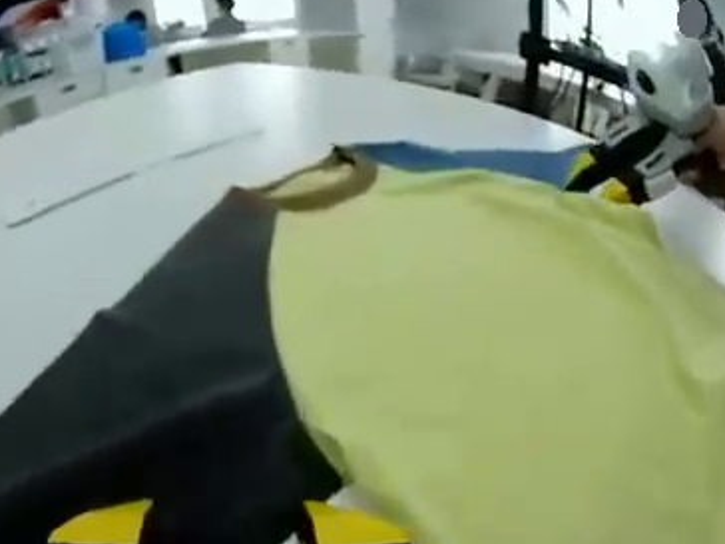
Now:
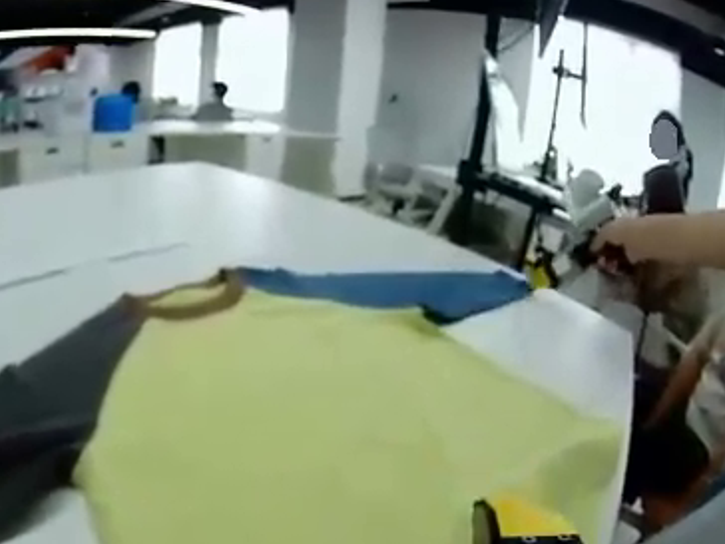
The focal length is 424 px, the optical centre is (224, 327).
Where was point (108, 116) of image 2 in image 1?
[119, 45]
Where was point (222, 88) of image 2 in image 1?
[228, 2]
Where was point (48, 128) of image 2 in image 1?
[58, 70]
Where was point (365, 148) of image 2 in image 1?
[391, 42]
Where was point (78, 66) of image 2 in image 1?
[75, 10]
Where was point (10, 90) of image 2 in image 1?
[10, 48]
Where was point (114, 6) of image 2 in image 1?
out of view
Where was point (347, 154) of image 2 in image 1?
[372, 49]
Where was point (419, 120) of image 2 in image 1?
[439, 10]
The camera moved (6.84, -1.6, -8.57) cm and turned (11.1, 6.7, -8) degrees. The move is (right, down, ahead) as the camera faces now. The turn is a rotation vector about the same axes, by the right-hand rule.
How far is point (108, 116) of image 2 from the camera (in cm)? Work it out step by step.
Same point in image 1: (119, 45)
Lens distortion: too large to triangulate
Depth ≈ 235.4 cm
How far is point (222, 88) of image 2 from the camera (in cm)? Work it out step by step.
Same point in image 1: (228, 2)
Lens distortion: too large to triangulate
Depth ≈ 435.3 cm
